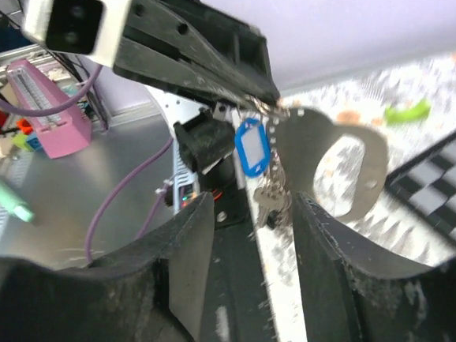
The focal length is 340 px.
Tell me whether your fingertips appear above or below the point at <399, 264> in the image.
The fingertips appear above the point at <399, 264> in the image.

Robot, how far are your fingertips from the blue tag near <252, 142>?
The gap is 0.068 m.

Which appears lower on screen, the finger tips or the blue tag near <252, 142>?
In the image, the finger tips appear lower than the blue tag near <252, 142>.

